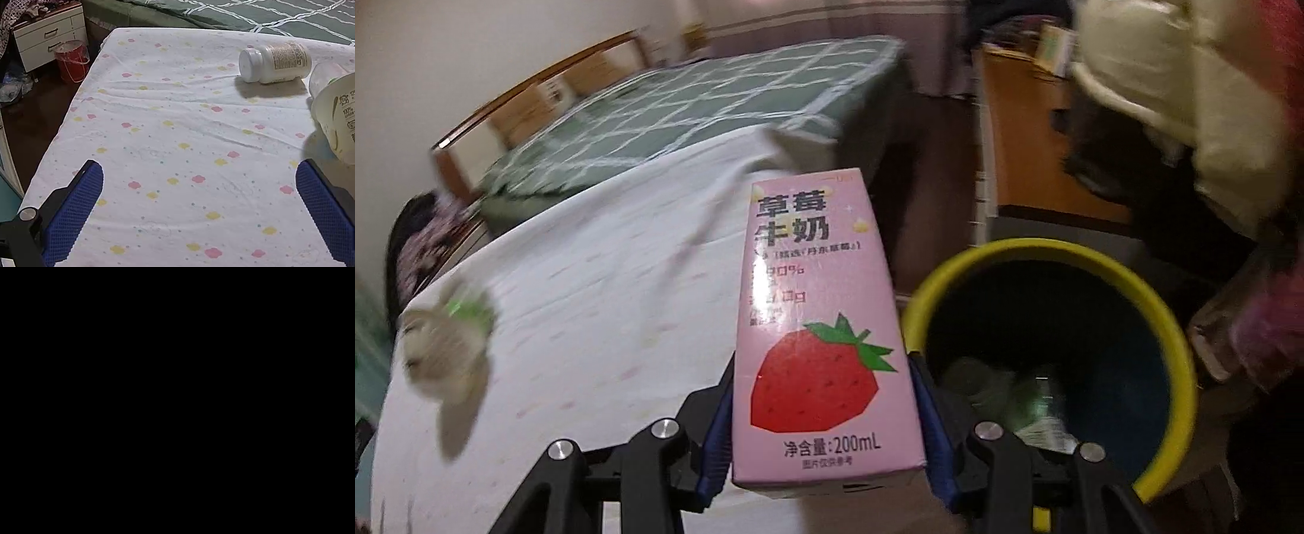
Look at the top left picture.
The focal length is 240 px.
- Tell me if the white pill bottle near (274, 67) would slide into a 0.055 m opening without touching the sides. True or false?
= true
- Of the white pill bottle near (274, 67) and the green plaid cover near (230, 0), which one is farther from the camera?
= green plaid cover
